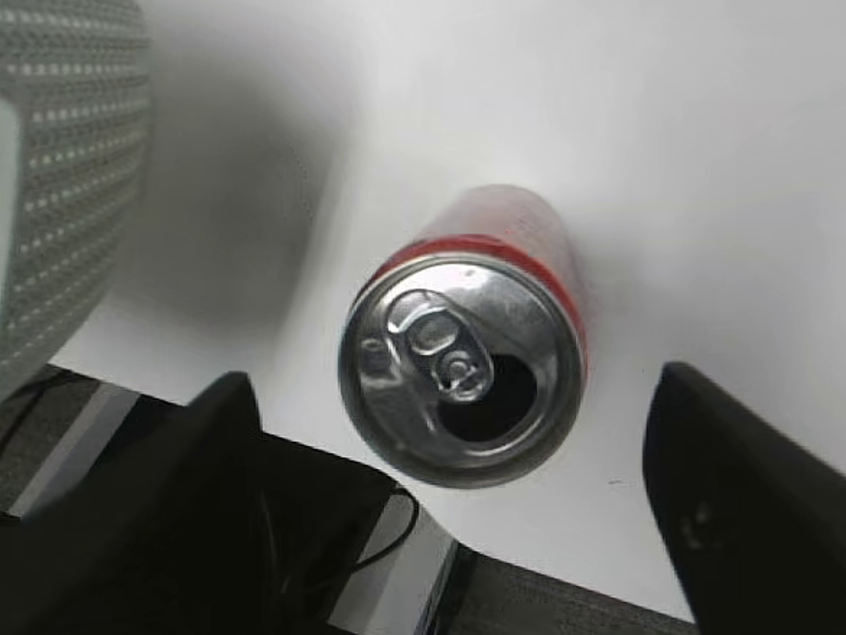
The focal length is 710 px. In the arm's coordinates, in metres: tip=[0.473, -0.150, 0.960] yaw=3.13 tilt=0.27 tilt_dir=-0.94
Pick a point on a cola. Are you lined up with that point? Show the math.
Cola: at (467, 362)
Going straight down, the gripper lands at: (475, 365)
Error right in the image ≈ -0.002 m
Error up in the image ≈ 0.001 m
Image right, in the arm's axes = (cos(yaw), sin(yaw)) = (cos(3.13), sin(3.13)) = (-1.000, 0.012)
Image up, in the arm's axes = (-sin(yaw), cos(yaw)) = (-0.012, -1.000)
Move = error right × image right + error up × image up = -0.002 × (-1.000, 0.012) + 0.001 × (-0.012, -1.000) = (0.002, -0.001) m
Target = tip + move = (0.473, -0.150) + (0.002, -0.001) = (0.475, -0.151) m
Length of the move = √(0.002² + (-0.001)²) = 0.002 m
Lined up (within 0.02 m)? 0.002 < 0.02, so yes
